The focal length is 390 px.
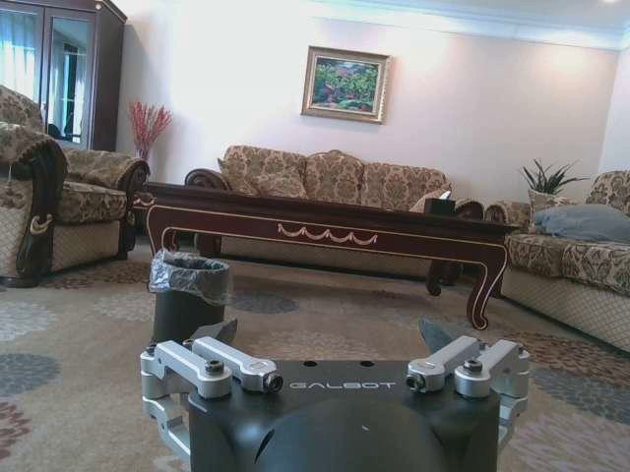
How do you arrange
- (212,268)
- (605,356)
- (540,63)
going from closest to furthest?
1. (212,268)
2. (605,356)
3. (540,63)

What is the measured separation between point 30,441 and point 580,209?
260.8 cm

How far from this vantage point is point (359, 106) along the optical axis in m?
3.743

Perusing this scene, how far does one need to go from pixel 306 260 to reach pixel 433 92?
2.160m

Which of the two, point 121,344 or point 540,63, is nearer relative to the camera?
point 121,344

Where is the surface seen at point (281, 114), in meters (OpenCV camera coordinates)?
(-0.284, -1.210, 3.763)

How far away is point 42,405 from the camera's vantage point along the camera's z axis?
811 millimetres

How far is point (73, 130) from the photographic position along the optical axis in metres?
3.462

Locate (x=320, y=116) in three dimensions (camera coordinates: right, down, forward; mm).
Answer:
(100, -1190, 3763)

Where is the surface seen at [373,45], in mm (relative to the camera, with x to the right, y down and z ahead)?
(611, -1858, 3696)

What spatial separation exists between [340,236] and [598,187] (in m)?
1.997

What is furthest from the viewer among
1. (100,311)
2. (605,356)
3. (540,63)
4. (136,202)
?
(540,63)

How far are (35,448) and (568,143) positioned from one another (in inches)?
178.24

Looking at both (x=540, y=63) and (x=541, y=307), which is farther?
(x=540, y=63)

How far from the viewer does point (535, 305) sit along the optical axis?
218.9 centimetres

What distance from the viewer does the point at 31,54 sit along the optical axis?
3341mm

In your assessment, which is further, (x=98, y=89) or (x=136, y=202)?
(x=98, y=89)

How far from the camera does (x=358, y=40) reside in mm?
3691

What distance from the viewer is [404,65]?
371.3cm

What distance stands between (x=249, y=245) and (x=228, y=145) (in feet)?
4.672

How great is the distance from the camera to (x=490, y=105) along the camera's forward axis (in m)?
3.745

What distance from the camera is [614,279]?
5.197 ft

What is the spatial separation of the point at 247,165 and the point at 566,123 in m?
3.134
